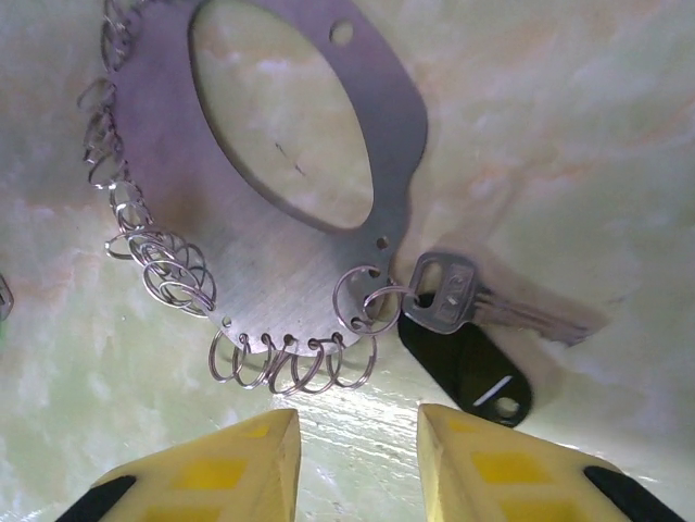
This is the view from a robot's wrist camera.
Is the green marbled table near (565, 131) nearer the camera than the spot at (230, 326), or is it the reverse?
Pretty sure it's the green marbled table near (565, 131).
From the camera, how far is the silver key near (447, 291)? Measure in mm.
I'd estimate 135 mm.
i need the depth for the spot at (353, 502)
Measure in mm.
About 151 mm.
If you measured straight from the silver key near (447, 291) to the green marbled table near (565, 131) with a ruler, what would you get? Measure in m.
They're about 0.058 m apart.
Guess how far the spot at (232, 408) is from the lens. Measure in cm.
Depth: 17.2 cm.
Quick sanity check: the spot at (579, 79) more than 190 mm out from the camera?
Nope
